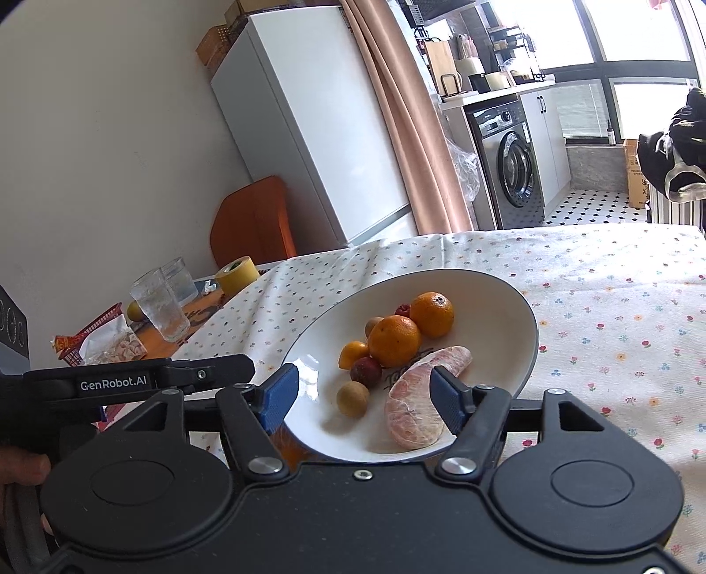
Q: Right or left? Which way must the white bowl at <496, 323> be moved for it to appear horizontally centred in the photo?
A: left
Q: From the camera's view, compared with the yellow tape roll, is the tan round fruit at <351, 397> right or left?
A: right
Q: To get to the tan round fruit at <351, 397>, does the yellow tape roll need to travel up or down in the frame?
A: down
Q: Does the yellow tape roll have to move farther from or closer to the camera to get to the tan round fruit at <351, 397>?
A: closer
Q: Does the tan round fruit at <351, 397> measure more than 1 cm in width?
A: Yes
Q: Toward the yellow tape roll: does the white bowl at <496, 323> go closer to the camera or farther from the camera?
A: farther
